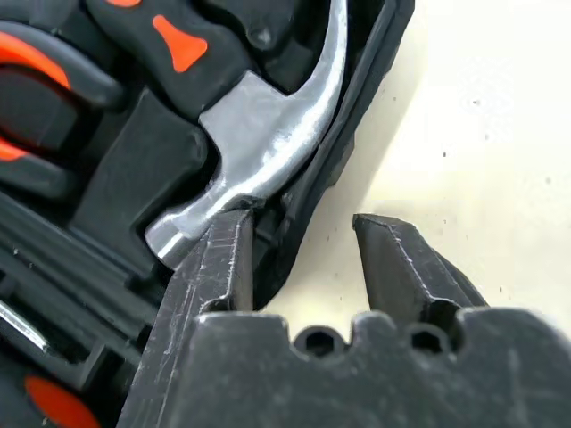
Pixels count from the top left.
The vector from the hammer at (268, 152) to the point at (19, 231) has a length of 8.6 cm.
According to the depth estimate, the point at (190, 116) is 11.3 cm from the camera.
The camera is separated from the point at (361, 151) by 11.2 cm.
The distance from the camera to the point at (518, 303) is 10.0 cm.
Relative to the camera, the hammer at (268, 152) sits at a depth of 10.7 cm.
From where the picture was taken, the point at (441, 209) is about 10.6 cm away.
